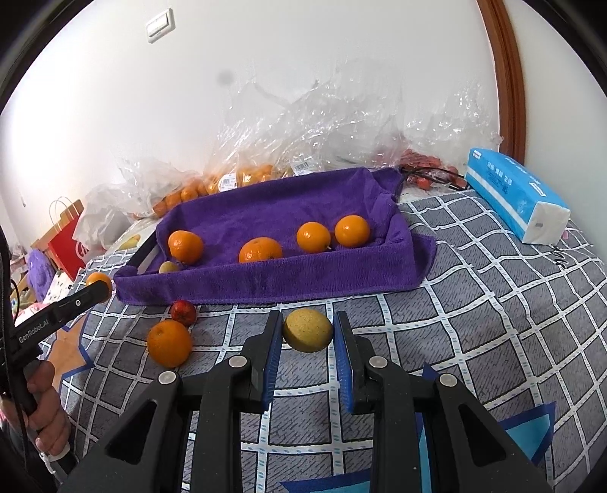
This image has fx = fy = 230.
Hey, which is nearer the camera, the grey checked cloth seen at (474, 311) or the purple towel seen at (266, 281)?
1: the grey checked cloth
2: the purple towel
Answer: 1
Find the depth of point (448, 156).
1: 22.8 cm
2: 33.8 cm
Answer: 2
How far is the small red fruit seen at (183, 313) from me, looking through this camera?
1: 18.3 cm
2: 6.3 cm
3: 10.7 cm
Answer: 1
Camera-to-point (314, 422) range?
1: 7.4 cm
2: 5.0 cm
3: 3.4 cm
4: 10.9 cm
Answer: 4
